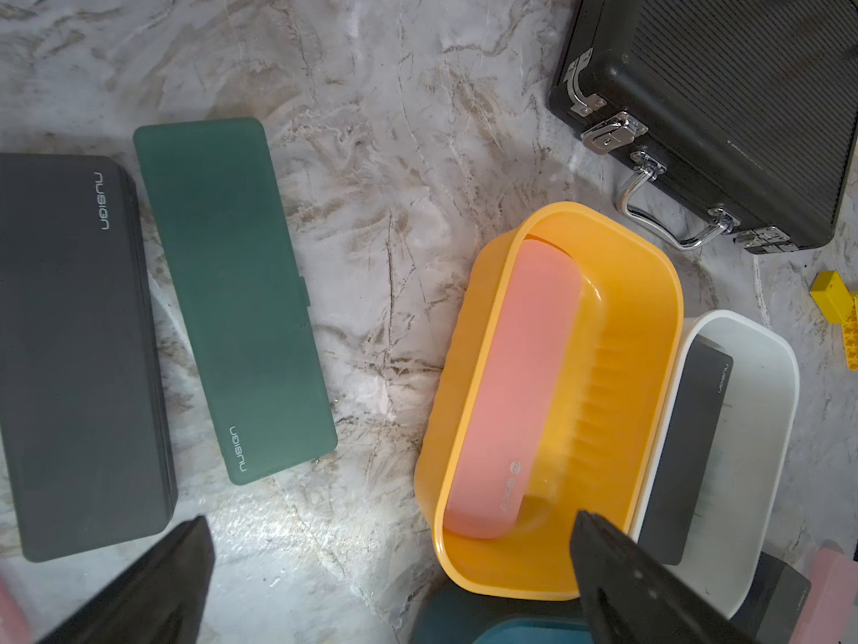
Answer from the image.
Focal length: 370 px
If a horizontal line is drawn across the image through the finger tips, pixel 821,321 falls above it.
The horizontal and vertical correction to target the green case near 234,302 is 0.09 m left and 0.00 m up.
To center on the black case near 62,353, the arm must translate left.
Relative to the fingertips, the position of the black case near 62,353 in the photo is higher.
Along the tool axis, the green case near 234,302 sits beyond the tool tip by 0.14 m.
